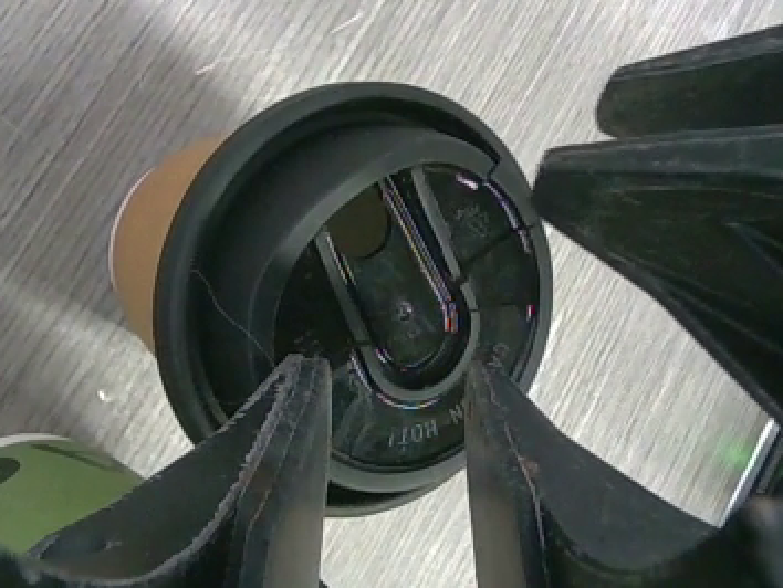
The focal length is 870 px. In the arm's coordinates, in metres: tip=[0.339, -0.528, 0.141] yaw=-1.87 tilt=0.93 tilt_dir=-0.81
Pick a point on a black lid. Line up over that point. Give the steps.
Black lid: pixel (359, 233)
Where the gripper would land: (353, 358)
Error right in the image: about 0.003 m
Error up in the image: about 0.023 m
Image right, in the arm's axes = (cos(yaw), sin(yaw)) = (cos(-1.87), sin(-1.87)) = (-0.295, -0.956)
Image up, in the arm's axes = (-sin(yaw), cos(yaw)) = (0.956, -0.295)
Move = error right * image right + error up * image up = 0.003 * (-0.295, -0.956) + 0.023 * (0.956, -0.295) = (0.021, -0.010) m
New position = tip + move = (0.339, -0.528) + (0.021, -0.010) = (0.360, -0.538) m
Distance to move = sqrt(0.021^2 + (-0.010)^2) = 0.023 m
Already lined up (within 0.02 m)? 0.023 >= 0.02, so no
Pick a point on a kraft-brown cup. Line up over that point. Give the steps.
Kraft-brown cup: pixel (129, 259)
Where the gripper would land: (353, 358)
Error right in the image: about -0.019 m
Error up in the image: about 0.013 m
Image right, in the arm's axes = (cos(yaw), sin(yaw)) = (cos(-1.87), sin(-1.87)) = (-0.295, -0.956)
Image up, in the arm's axes = (-sin(yaw), cos(yaw)) = (0.956, -0.295)
Move = error right * image right + error up * image up = -0.019 * (-0.295, -0.956) + 0.013 * (0.956, -0.295) = (0.018, 0.014) m
New position = tip + move = (0.339, -0.528) + (0.018, 0.014) = (0.357, -0.514) m
Distance to move = sqrt(0.018^2 + 0.014^2) = 0.023 m
Already lined up (within 0.02 m)? 0.023 >= 0.02, so no
